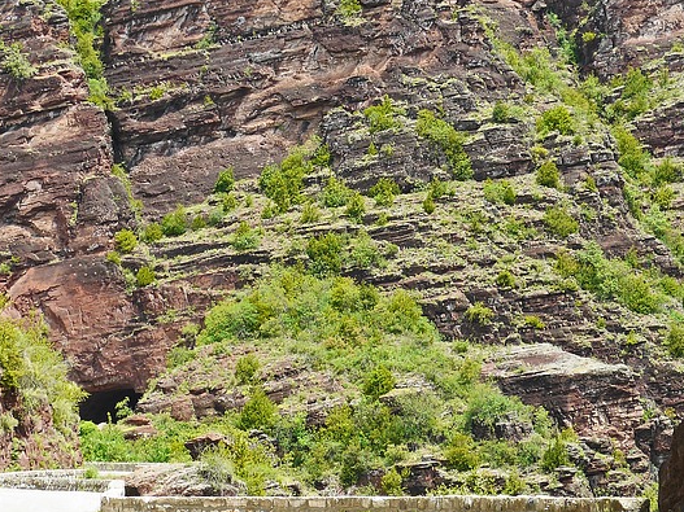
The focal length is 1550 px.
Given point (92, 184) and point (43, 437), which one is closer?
point (43, 437)

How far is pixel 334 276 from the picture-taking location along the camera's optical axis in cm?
6670

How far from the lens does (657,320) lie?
216ft

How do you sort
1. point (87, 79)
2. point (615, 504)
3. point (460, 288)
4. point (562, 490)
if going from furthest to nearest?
point (87, 79) > point (460, 288) > point (562, 490) > point (615, 504)

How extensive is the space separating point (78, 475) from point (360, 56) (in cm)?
3477

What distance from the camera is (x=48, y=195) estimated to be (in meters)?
74.1

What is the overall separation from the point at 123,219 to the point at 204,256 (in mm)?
5810

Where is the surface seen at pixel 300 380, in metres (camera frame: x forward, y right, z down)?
(59.51, -1.59, 4.73)

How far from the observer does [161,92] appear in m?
76.8

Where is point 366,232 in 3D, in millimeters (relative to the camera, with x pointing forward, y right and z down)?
(68665, 1087, -1045)

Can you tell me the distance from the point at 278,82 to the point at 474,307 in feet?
59.2

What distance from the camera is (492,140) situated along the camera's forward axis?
73793 millimetres

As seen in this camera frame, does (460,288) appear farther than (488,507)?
Yes

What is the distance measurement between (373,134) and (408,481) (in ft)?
87.5

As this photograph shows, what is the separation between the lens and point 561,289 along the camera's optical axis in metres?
65.3

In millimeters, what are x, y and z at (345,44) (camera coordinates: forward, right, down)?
(76492, 195, -10501)

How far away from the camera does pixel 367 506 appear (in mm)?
32478

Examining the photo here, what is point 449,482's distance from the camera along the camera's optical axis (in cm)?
5039

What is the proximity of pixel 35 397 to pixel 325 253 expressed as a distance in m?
15.2

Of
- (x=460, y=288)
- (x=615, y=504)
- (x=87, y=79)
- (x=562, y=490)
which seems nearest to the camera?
(x=615, y=504)

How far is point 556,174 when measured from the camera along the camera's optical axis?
7207cm

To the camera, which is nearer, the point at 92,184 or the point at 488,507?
the point at 488,507

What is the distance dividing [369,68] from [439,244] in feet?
42.0
